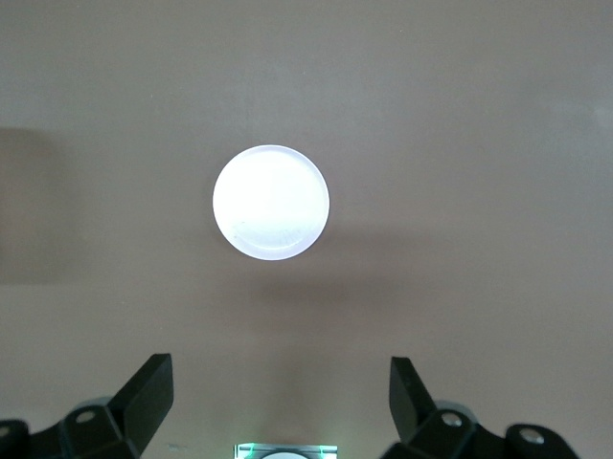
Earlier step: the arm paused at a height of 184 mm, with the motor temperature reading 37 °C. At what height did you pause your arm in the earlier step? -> I paused my arm at a height of 184 mm.
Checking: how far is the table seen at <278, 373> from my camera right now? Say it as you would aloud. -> Sixty-seven centimetres
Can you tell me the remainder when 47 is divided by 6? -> The remainder when 47 is divided by 6 is 5.
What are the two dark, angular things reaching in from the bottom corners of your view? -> My gripper's fingers
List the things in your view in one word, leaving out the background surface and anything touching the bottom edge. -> Disc
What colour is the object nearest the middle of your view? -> Bright white
